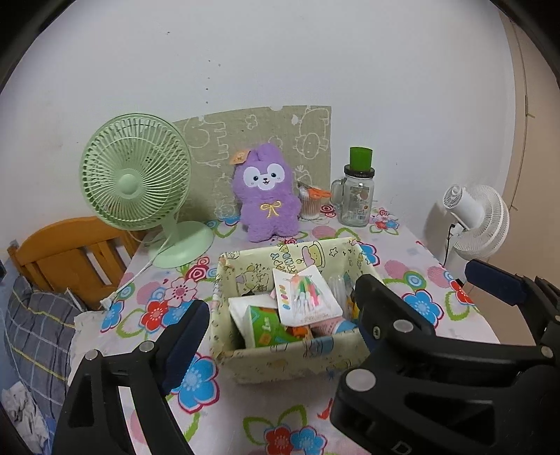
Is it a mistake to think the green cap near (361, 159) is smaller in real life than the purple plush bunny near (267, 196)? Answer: no
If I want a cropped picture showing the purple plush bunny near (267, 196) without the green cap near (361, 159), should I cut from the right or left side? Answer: right
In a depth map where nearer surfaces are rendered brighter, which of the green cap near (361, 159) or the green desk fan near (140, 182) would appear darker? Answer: the green cap
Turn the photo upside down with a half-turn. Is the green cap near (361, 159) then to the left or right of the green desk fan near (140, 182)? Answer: left
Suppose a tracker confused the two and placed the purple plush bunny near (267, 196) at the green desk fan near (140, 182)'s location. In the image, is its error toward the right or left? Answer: left
